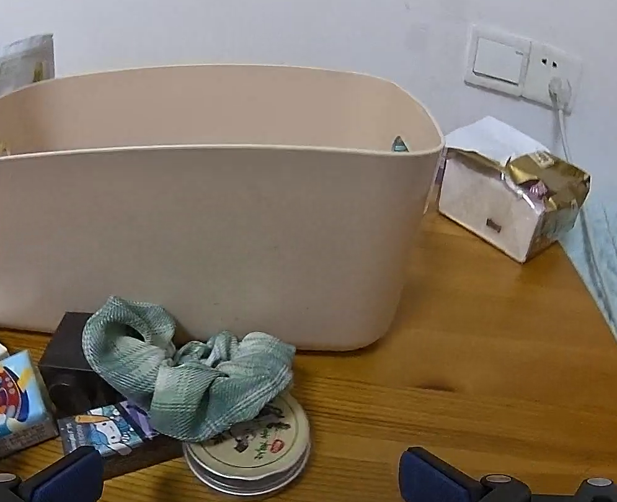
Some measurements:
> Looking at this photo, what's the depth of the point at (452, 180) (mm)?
Depth: 391 mm.
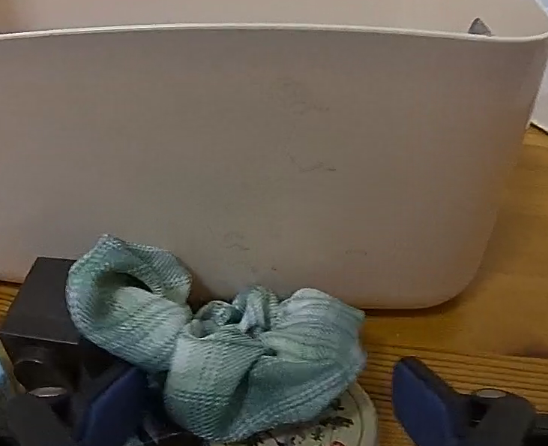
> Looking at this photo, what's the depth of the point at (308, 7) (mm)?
Depth: 321 mm.
